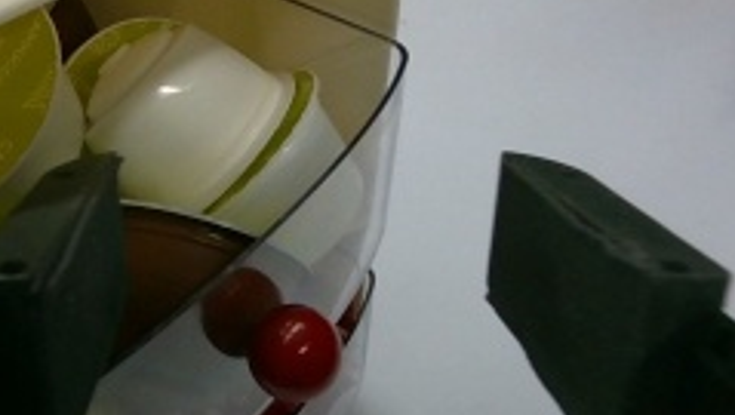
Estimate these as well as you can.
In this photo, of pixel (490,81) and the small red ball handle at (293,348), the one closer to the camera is the small red ball handle at (293,348).
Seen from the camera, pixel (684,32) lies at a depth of 446 mm.
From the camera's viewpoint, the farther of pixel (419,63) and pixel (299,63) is pixel (419,63).
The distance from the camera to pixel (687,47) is 434 mm.
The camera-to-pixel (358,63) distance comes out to 155 mm.
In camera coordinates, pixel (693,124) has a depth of 386 mm.
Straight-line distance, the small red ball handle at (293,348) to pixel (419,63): 317 mm.
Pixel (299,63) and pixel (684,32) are 362 mm apart.
